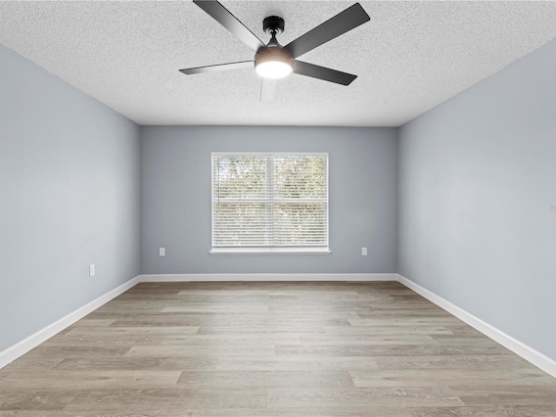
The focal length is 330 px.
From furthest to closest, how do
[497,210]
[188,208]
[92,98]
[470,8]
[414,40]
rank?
[188,208] > [92,98] > [497,210] > [414,40] > [470,8]

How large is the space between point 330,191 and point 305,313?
2133 millimetres

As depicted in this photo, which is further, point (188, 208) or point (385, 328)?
point (188, 208)

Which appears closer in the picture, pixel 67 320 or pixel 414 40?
pixel 414 40

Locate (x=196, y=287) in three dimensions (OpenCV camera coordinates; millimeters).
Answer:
(-1158, 1114, 4641)

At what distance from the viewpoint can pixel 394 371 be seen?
92.9 inches

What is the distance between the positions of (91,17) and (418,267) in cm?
439

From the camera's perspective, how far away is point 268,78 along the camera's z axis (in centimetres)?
239

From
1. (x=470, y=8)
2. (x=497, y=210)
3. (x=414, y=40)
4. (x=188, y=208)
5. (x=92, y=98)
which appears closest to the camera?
(x=470, y=8)

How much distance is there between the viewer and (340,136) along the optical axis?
5068 mm

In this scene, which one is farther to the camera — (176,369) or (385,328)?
(385,328)

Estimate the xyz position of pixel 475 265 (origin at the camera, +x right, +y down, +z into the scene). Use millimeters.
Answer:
(1933, 561, 3272)

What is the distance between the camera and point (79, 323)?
3.26 m

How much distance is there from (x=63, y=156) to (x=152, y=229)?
6.64ft

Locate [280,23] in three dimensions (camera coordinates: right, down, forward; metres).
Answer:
(0.02, -1.17, 2.09)

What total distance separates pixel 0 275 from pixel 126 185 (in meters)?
2.28

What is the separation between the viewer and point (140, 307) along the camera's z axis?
376 cm

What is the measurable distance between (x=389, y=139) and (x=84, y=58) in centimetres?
411

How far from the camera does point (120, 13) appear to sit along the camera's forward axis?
2040mm

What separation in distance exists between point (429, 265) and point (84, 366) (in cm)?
380

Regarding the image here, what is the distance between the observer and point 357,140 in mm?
5081

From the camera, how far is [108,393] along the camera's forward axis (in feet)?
6.75

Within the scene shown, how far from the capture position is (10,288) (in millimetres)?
2475
